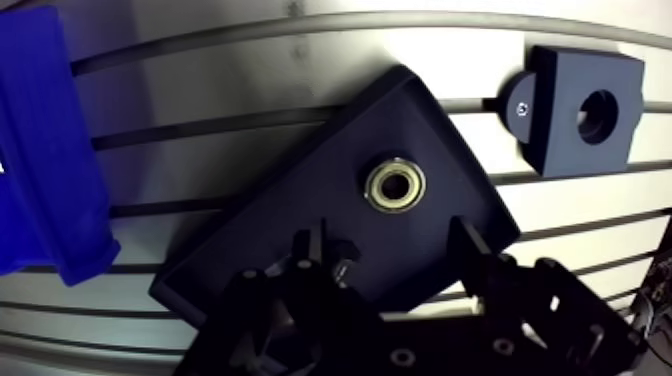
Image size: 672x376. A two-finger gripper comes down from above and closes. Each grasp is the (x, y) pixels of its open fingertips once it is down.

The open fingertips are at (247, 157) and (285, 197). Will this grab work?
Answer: Yes

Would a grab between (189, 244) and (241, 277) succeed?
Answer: No

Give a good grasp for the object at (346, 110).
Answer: [[241, 170], [273, 200]]

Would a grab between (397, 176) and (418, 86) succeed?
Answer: No

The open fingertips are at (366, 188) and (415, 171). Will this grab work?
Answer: No

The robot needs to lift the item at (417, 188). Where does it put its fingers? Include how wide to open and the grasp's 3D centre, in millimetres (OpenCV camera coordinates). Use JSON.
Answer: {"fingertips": [[344, 199], [436, 159]], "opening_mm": 58, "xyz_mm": [40, -7, 218]}

